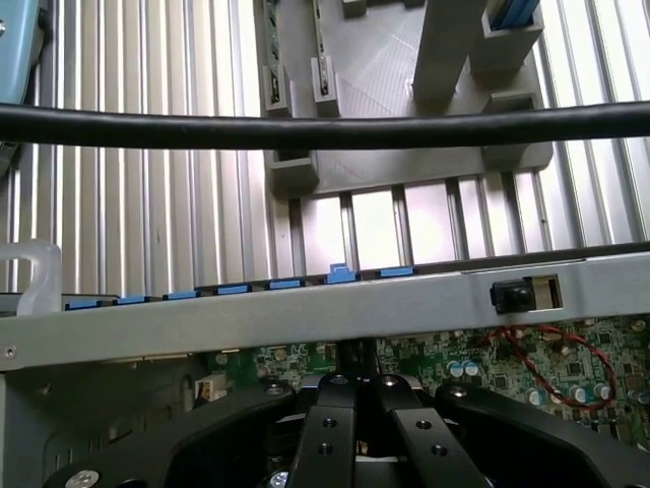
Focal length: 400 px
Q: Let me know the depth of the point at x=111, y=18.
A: 34.9 cm
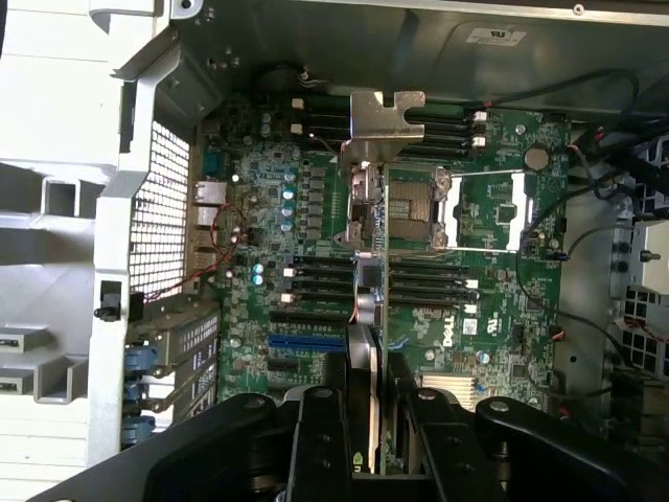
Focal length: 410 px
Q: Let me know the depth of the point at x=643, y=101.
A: 30.4 cm
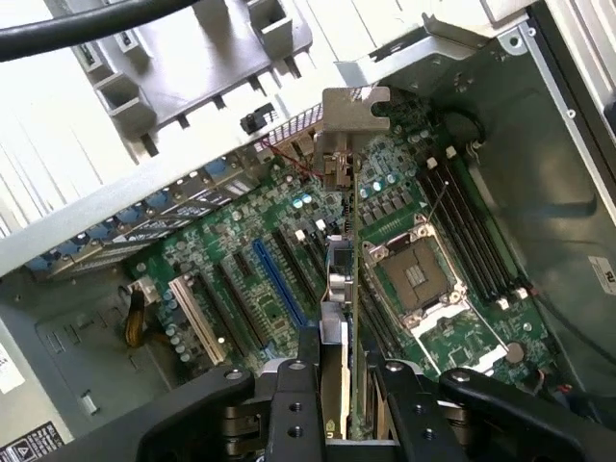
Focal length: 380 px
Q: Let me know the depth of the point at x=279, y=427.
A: 7.7 cm
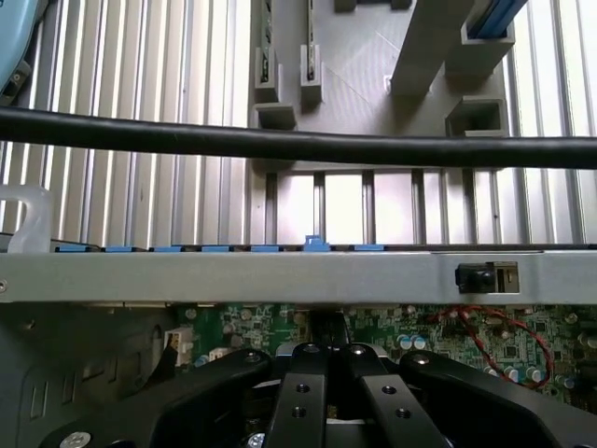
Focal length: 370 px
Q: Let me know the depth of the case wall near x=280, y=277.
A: 12.1 cm
